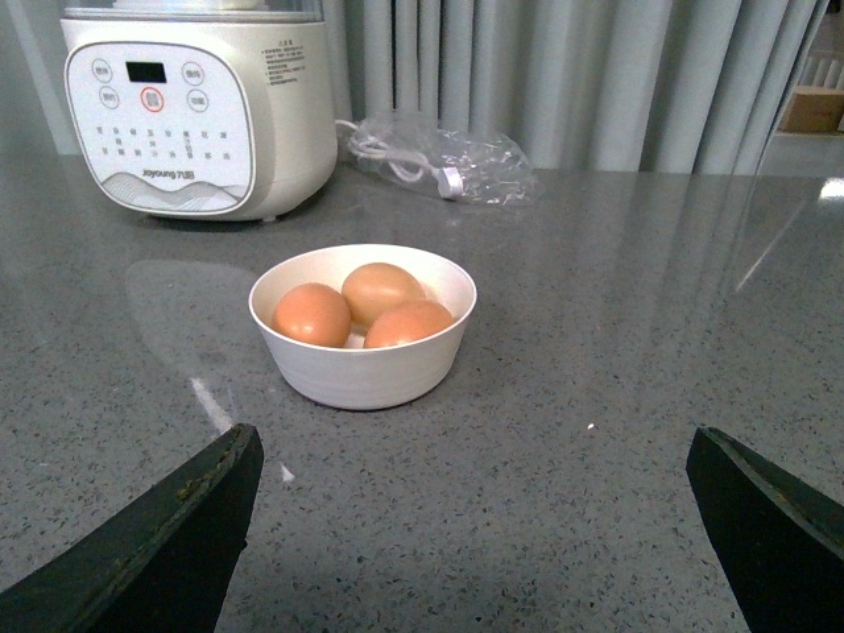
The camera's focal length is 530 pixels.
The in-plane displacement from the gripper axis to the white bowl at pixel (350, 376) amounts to 4.2 centimetres to the left and 7.3 centimetres down.
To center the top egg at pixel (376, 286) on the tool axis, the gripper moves 3.5 centimetres to the left and 6.1 centimetres down.
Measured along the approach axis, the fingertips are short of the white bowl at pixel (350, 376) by 12.1 centimetres.
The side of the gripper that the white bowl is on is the left.
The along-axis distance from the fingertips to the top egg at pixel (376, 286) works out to 19.0 centimetres.
